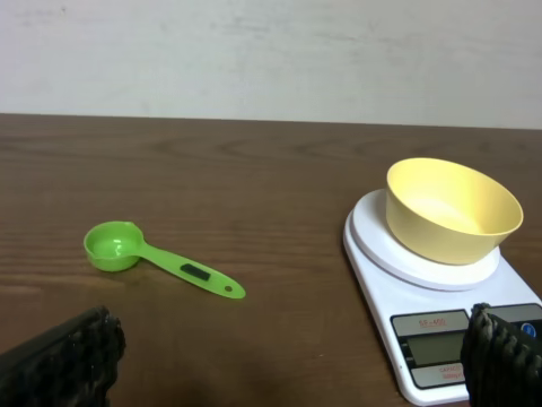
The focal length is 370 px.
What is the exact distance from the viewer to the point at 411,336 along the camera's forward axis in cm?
26.3

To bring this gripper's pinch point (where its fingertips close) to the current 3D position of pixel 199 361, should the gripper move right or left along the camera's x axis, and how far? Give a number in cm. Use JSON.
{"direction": "left", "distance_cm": 5.6}

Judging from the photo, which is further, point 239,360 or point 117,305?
point 117,305

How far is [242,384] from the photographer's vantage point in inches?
9.77

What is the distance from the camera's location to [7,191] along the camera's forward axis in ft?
1.313

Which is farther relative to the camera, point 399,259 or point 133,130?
point 133,130

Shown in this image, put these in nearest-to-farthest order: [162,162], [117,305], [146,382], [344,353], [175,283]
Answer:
[146,382], [344,353], [117,305], [175,283], [162,162]

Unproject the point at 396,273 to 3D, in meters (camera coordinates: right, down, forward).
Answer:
(0.106, 0.058, 0.301)

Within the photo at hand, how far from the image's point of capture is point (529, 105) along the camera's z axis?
2.173ft

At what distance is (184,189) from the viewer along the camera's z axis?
1.409ft

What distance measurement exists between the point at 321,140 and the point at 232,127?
0.463 feet

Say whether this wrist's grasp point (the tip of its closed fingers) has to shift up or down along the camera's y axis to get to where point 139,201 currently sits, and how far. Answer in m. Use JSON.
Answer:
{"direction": "up", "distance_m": 0.036}

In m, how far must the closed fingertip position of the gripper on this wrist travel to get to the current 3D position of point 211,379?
0.182

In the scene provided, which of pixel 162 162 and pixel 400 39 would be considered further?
pixel 400 39

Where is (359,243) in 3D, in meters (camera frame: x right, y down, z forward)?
(0.080, 0.036, 0.327)

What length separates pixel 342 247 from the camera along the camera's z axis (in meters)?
0.370

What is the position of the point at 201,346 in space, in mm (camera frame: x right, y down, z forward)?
(-50, 104, 269)

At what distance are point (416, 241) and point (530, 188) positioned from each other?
13.10 inches

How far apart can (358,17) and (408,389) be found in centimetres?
50.3

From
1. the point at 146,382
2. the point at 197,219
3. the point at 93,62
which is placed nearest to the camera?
the point at 146,382

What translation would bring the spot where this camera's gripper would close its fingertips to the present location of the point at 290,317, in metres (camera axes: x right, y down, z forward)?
(0.011, 0.058, 0.201)

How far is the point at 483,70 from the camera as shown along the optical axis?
0.610 metres

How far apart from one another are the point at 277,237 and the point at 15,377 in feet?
1.029

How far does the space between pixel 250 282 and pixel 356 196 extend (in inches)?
7.61

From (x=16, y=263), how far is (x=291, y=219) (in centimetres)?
25.1

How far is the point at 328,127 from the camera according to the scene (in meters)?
0.618

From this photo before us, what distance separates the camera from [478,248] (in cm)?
28.1
